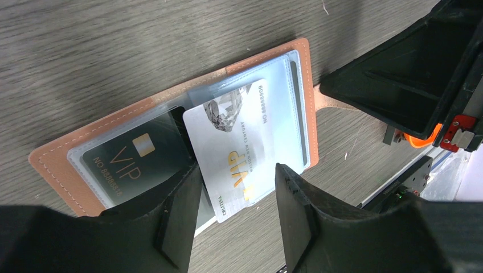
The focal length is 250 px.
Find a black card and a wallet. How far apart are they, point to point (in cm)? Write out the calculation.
Black card: pixel (133, 162), depth ≈ 12.7 cm
Wallet: pixel (52, 159), depth ≈ 11.0 cm
Gap across the image ≈ 3.0 cm
Depth gap = 12.7 − 11.0 = 1.7 cm
Distance = √(gap across the image² + depth gap²) = √(3.0² + 1.7²) = 3.4 cm
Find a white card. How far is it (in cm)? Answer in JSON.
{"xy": [226, 123], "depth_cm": 14.1}
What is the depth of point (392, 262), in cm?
4.0
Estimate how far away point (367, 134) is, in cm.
26.1
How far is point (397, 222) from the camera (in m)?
0.038
